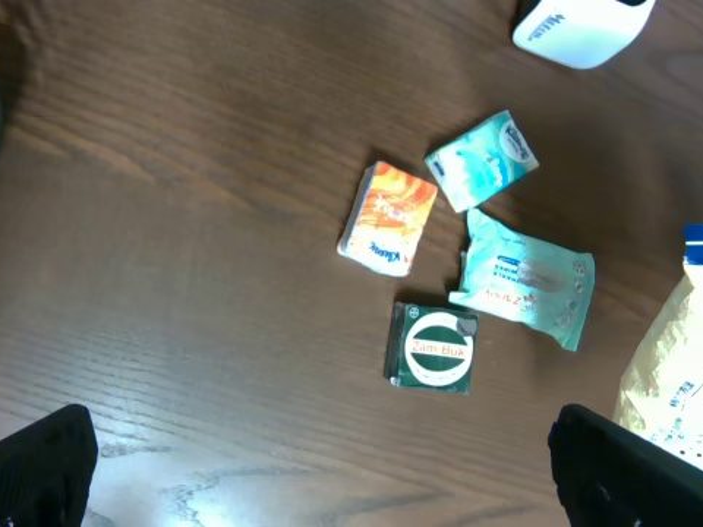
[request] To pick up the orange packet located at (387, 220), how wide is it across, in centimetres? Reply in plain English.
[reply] The orange packet located at (387, 220) measures 5.8 cm across.
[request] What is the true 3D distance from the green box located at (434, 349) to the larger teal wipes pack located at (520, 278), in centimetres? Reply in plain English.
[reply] A straight line from the green box located at (434, 349) to the larger teal wipes pack located at (520, 278) would be 8.8 cm long.
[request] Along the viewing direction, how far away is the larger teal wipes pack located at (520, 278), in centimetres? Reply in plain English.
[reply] The larger teal wipes pack located at (520, 278) is at a depth of 36.8 cm.
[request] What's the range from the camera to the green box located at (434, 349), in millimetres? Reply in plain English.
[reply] From the viewpoint of this photo, the green box located at (434, 349) is 359 mm away.
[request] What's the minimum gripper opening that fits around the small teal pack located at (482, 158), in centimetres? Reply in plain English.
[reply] Width-wise, the small teal pack located at (482, 158) comes in at 5.2 cm.
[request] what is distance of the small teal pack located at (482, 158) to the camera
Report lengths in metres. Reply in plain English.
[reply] Relative to the camera, the small teal pack located at (482, 158) sits at a depth of 0.368 m.
